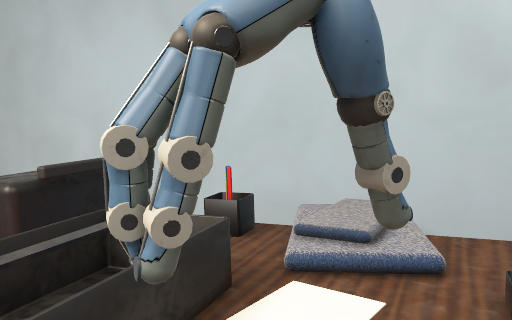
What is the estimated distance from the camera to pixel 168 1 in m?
2.067

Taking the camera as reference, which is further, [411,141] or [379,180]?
[411,141]

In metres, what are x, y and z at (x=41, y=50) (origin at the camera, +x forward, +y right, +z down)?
(2.408, -1.180, -0.602)

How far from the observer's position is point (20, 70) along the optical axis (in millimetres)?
2485

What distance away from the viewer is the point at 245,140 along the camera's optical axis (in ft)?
6.521

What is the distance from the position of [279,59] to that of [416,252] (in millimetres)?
1109

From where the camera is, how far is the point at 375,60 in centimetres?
28.2

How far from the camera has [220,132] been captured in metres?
2.033

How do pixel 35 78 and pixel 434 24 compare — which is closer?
pixel 434 24

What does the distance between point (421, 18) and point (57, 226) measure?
1.437 metres

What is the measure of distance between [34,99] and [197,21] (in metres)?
2.536

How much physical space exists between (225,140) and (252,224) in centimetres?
64.1

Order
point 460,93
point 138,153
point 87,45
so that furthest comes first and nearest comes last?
point 87,45 → point 460,93 → point 138,153

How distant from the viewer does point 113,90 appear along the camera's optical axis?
2.246 metres

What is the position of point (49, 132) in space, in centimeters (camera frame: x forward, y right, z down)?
(244.8, -115.5, -15.4)

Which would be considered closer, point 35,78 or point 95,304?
point 95,304

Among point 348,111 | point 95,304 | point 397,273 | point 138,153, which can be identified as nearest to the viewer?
point 138,153

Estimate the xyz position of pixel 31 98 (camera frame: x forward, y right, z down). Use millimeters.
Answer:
(2474, -1269, -348)

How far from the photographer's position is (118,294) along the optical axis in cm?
63.5

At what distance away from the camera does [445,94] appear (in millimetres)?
1648

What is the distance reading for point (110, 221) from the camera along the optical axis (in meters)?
0.268

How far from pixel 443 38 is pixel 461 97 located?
0.754ft

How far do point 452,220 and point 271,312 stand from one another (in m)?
1.112
